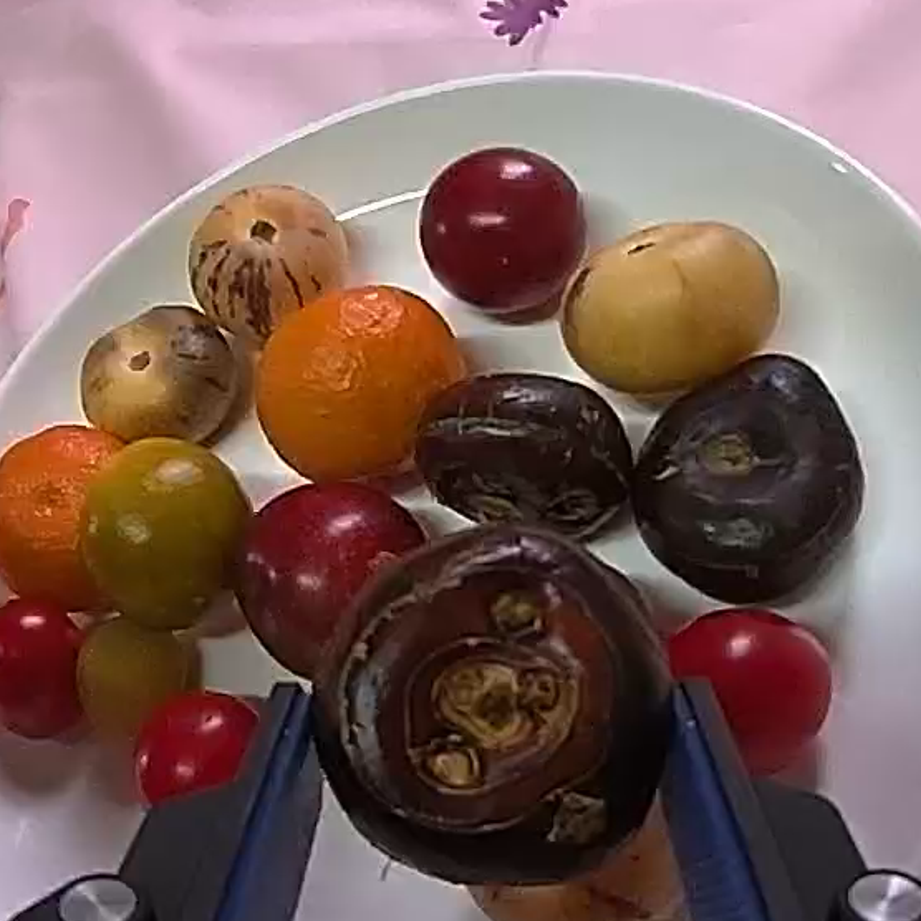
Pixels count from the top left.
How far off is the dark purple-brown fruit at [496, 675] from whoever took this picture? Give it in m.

The camera is 0.111 m from the dark purple-brown fruit at [496, 675].

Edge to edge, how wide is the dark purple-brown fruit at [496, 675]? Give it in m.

0.040 m or so.

